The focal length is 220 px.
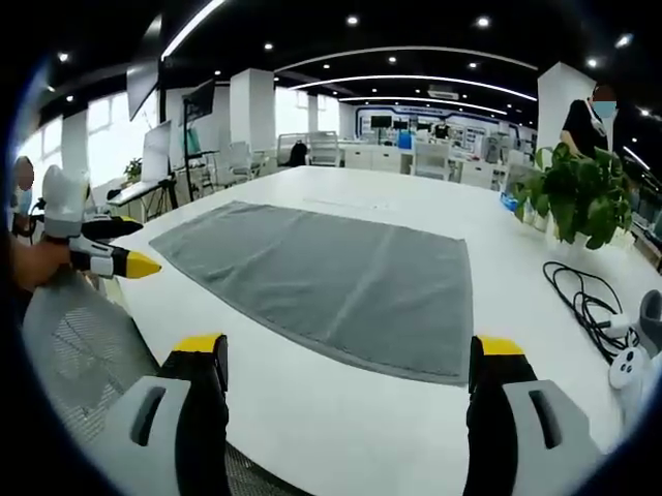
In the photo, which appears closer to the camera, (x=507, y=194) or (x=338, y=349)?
(x=338, y=349)

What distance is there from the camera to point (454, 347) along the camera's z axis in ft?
0.668

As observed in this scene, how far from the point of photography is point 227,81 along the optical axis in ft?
12.018

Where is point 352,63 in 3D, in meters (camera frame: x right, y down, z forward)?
(0.230, -4.170, 3.875)

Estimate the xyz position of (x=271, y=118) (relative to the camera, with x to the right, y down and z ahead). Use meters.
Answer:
(-1.633, -2.843, 4.295)

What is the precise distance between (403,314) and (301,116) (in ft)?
22.163

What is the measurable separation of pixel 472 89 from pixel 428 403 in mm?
6729

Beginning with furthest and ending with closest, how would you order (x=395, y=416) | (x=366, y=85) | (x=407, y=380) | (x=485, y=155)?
(x=366, y=85), (x=485, y=155), (x=407, y=380), (x=395, y=416)

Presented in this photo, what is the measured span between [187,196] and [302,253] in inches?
84.44

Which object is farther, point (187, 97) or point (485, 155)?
point (485, 155)

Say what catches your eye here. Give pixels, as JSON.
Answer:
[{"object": "potted plant", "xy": [574, 196]}]

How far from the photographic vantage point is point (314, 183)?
0.881m

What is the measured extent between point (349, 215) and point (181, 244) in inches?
16.68

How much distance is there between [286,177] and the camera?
3.331ft

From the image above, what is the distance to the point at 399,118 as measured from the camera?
5587 mm

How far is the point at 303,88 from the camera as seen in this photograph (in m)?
5.334

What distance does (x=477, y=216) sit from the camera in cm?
57.1

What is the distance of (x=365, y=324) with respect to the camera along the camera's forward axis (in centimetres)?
24.5
